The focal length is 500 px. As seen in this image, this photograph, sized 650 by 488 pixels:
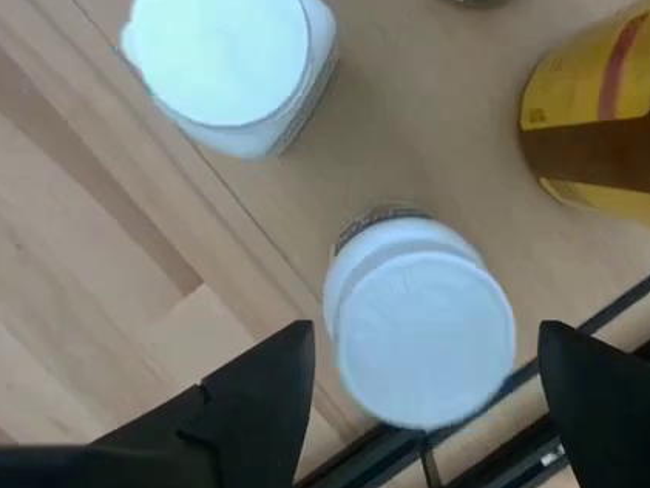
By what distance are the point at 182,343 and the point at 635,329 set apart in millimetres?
242

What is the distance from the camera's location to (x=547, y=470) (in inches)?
9.84

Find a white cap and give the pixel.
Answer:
(417,338)

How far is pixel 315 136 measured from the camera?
0.202 meters

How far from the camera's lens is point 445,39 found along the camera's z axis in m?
0.193

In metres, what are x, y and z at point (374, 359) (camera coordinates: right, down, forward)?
(0.010, 0.024, 0.102)

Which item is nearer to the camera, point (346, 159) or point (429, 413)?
point (429, 413)

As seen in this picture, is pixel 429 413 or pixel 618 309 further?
pixel 618 309

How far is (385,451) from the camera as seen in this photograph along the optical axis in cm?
25.8

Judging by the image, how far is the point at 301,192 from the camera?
0.206 metres

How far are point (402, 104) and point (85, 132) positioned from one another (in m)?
0.152

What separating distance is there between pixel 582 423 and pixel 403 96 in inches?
5.81

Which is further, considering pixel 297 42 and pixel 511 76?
pixel 511 76

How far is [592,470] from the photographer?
3.09 inches

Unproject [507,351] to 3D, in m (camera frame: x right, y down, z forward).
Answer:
(0.038, 0.023, 0.101)

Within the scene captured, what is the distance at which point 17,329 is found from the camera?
0.875ft

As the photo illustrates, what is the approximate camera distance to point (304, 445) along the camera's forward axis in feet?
0.901

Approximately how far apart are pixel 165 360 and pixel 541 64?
8.88 inches
